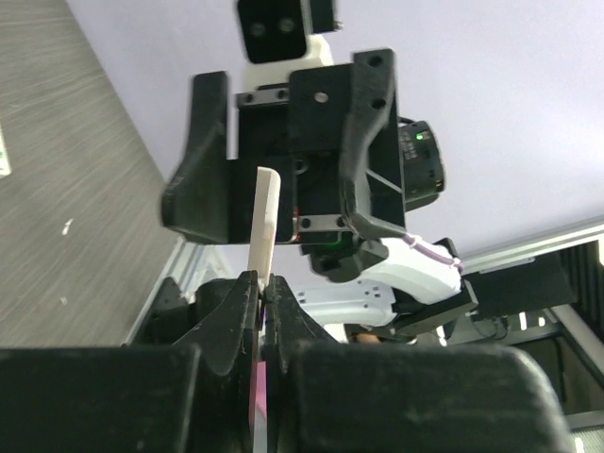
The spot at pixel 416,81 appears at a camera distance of 68.3 cm.
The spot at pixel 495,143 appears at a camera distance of 73.8 cm.
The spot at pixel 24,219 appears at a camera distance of 39.5 cm.
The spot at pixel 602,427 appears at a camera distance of 408.3 cm.
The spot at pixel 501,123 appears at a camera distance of 72.1 cm.
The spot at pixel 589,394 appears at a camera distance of 443.8 cm.
